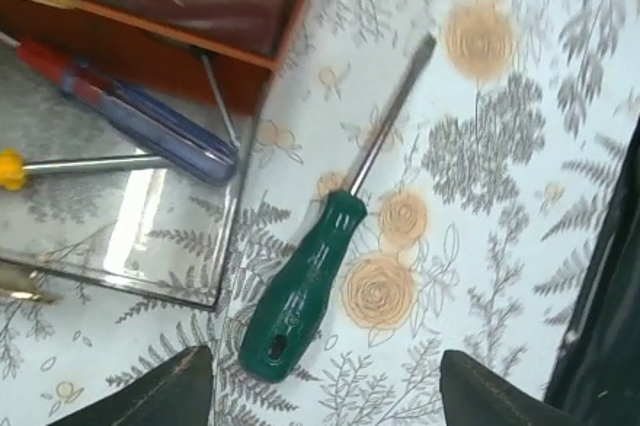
Suppose the picture is mirrored left-to-right. Is the green screwdriver at (298, 295) then to the right or left of the blue-and-red screwdriver at (146, 121)?
Answer:
Left.
If the camera were centred on the blue-and-red screwdriver at (146, 121) and should pan to centre the green screwdriver at (298, 295), which pan direction would be an error, left or right?
Answer:
Left.
